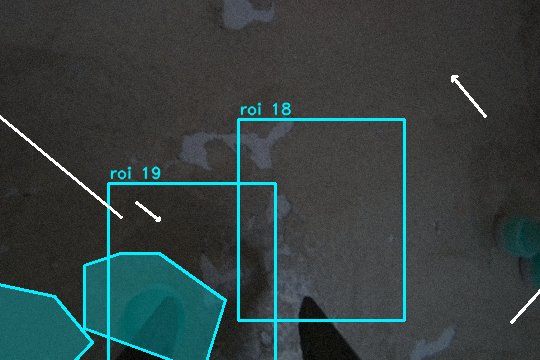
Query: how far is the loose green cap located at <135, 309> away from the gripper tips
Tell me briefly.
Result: The distance separating the loose green cap located at <135, 309> from the fingertips is 4.3 centimeters.
